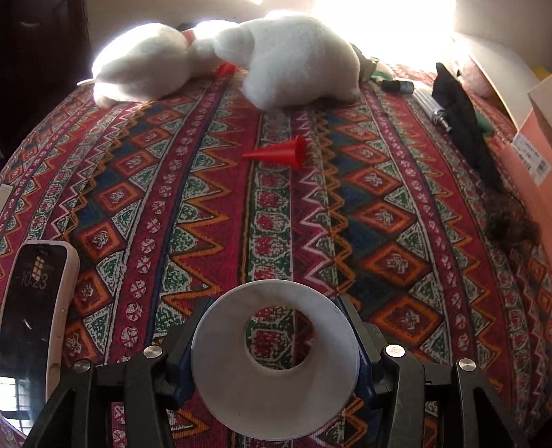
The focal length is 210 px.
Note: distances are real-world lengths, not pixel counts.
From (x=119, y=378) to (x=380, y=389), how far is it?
86 millimetres

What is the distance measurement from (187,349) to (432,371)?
8.9cm

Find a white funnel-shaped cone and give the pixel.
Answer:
[238,386]

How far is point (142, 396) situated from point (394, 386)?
0.249ft

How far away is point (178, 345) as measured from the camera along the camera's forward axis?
70mm

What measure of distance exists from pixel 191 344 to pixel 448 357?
15.9 centimetres

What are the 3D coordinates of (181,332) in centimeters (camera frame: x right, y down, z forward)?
(-3.8, 4.2, 7.7)

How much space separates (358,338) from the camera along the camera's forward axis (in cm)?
7.5

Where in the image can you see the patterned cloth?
[345, 207]

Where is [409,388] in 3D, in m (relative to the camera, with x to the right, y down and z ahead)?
(0.040, 0.048, 0.045)

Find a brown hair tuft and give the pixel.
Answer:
(510, 223)

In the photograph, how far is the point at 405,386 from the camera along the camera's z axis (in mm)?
47

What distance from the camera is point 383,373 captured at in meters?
0.06

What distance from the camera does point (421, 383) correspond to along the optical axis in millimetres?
47

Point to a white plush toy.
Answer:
(276, 59)

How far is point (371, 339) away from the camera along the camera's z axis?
0.07m

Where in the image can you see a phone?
(31, 310)

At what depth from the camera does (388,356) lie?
0.199 feet

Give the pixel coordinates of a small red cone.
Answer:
(279, 151)

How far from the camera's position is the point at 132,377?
4.9 centimetres
